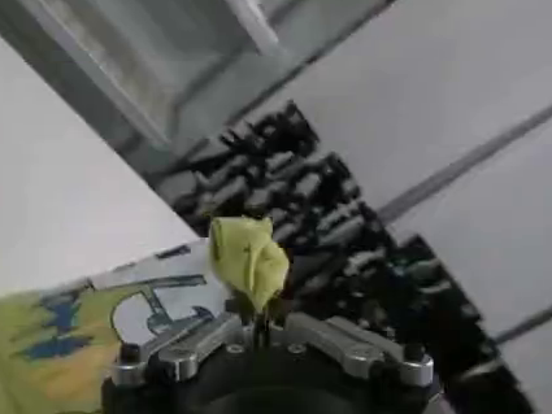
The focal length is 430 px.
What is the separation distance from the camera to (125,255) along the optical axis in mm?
477

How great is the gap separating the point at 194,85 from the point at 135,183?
85.0 cm

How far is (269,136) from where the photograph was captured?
4.372 ft

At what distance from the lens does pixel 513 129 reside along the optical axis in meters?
2.039

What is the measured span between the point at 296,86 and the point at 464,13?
69.3 centimetres

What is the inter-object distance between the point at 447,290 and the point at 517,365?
1.443m

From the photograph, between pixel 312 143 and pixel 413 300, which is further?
pixel 413 300

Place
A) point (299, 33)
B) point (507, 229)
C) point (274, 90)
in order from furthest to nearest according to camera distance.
1. point (507, 229)
2. point (299, 33)
3. point (274, 90)

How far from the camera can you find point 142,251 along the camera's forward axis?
0.515 meters

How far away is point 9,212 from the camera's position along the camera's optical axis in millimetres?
347

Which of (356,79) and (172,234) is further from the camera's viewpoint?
(356,79)

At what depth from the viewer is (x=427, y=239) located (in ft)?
7.412

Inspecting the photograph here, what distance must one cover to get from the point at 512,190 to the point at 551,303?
96.7 centimetres

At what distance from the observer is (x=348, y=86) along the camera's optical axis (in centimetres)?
175.1

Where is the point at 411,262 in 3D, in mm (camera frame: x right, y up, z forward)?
(631, -263, 2106)

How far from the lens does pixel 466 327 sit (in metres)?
1.759

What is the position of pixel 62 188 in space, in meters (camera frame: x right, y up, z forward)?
(-0.230, 0.020, 0.440)

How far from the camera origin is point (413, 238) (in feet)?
7.289

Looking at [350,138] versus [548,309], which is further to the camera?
[548,309]

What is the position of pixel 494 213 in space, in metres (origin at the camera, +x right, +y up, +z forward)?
(1.085, -0.031, 2.265)

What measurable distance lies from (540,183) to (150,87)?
1.950 meters

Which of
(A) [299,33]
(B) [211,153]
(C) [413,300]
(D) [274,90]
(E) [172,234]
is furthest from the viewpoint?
(C) [413,300]

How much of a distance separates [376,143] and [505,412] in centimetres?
135.8
